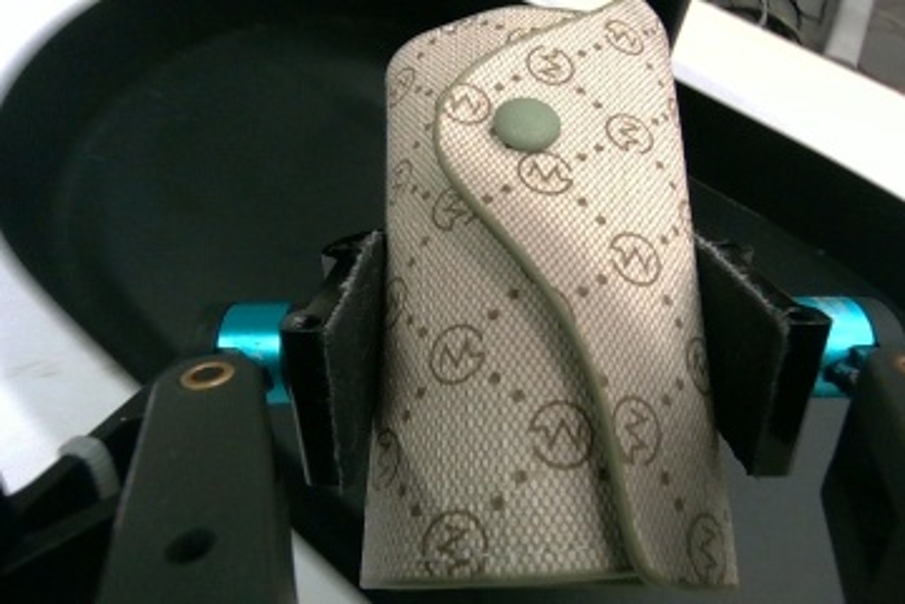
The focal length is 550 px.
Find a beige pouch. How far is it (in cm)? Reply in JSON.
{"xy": [549, 481], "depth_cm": 7.4}
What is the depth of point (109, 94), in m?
0.17
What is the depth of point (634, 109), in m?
0.10
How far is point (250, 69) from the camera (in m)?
0.19
